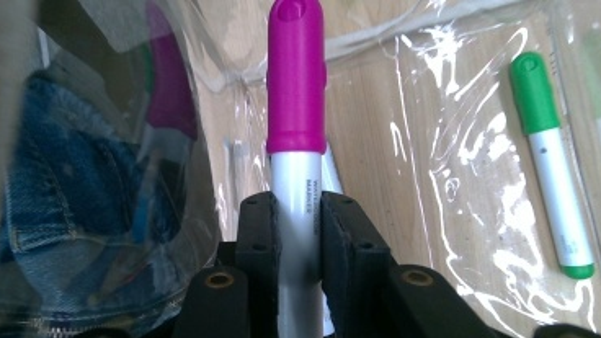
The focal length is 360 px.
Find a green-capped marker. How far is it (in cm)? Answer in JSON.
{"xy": [554, 164], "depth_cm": 20.2}
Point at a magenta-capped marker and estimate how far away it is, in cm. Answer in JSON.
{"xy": [296, 105], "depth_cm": 10.1}
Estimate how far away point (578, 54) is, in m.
0.21
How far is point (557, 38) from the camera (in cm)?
21.3
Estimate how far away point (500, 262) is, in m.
0.22
